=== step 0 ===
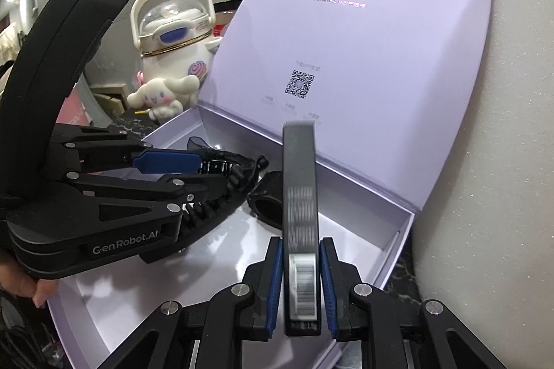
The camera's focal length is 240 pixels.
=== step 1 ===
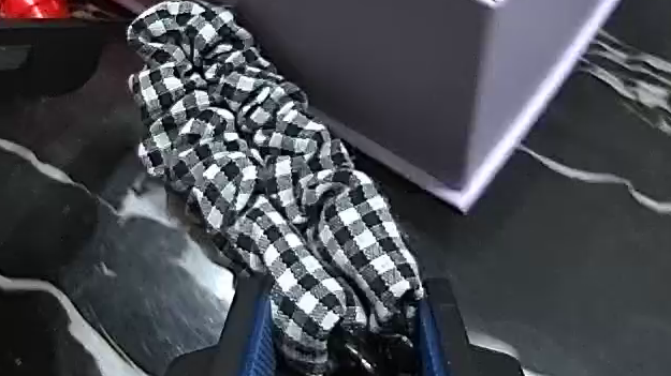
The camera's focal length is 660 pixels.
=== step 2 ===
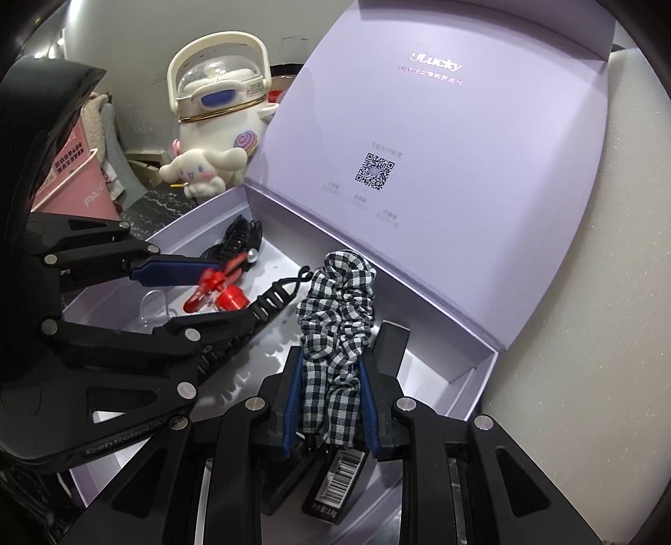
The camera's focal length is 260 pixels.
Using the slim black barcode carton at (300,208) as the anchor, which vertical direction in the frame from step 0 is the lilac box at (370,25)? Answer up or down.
Up.
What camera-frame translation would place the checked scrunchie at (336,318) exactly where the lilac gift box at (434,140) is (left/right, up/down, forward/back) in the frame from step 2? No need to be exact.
Right by 5 cm, up by 9 cm and back by 0 cm.
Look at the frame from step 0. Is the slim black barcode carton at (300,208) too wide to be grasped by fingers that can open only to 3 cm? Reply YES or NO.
NO.
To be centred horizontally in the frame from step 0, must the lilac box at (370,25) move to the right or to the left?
Left.
